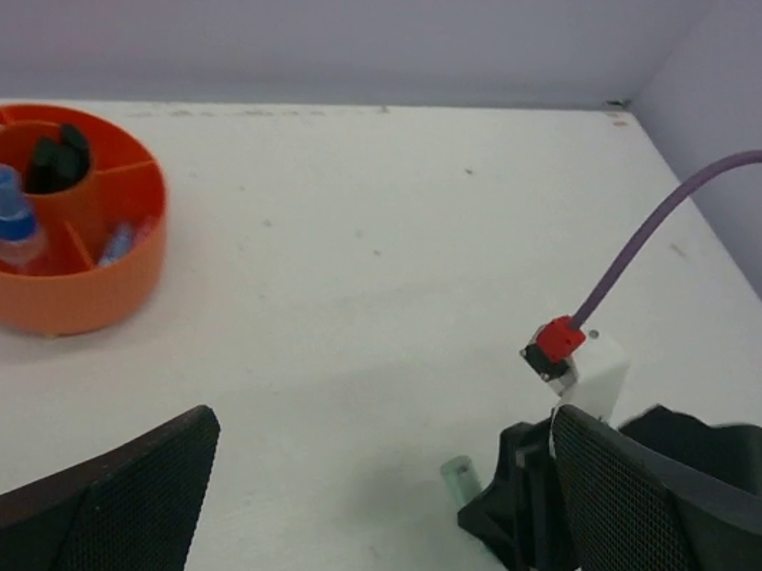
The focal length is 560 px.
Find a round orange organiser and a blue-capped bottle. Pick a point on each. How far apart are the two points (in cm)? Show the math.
Round orange organiser: pixel (78, 301), depth ≈ 36.8 cm
Blue-capped bottle: pixel (17, 236), depth ≈ 31.4 cm
Gap in the image plane ≈ 3.2 cm
Depth gap = 36.8 - 31.4 = 5.4 cm
Straight-line distance = √(gap in the image plane² + depth gap²) = √(3.2² + 5.4²) = 6.3 cm
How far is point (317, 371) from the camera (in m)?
0.47
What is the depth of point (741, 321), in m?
0.71
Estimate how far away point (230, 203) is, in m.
0.52
